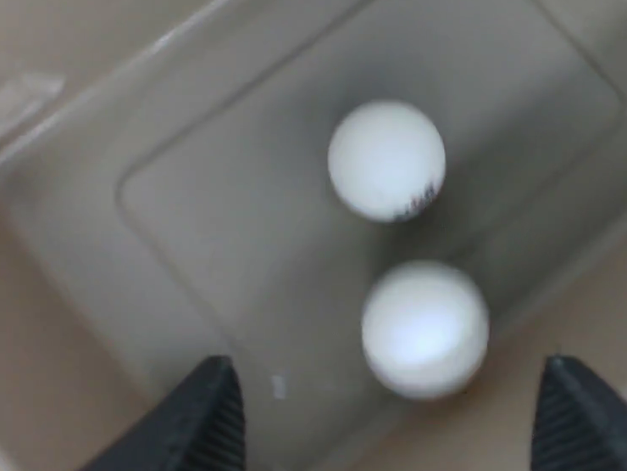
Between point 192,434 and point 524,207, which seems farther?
point 524,207

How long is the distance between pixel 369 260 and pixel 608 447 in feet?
0.63

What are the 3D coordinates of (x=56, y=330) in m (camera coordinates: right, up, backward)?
(-0.081, -0.030, -0.251)

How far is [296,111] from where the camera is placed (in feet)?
0.94

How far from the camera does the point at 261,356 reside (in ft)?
0.90

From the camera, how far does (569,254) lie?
28.1cm

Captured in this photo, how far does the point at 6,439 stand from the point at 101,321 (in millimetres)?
87

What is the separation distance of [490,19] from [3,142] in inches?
7.28

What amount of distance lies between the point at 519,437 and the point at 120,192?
161 mm

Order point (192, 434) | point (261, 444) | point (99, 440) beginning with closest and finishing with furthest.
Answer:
point (192, 434)
point (99, 440)
point (261, 444)

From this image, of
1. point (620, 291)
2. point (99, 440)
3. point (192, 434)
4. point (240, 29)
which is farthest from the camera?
point (240, 29)

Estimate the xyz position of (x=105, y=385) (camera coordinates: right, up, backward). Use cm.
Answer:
(-6.5, -4.7, -25.0)

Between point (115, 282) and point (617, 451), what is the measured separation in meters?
0.22

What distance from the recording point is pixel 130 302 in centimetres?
27.5

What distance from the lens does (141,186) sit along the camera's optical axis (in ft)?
0.92

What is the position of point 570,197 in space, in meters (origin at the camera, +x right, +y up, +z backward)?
(0.097, 0.014, -0.284)

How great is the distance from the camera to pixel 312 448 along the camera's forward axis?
0.882ft

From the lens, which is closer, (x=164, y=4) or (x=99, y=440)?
(x=99, y=440)

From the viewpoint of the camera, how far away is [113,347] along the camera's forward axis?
271mm

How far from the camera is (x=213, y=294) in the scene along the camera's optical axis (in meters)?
0.28

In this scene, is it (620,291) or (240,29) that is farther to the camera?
(240,29)

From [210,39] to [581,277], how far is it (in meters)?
0.16

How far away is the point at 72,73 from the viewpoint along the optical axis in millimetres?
276
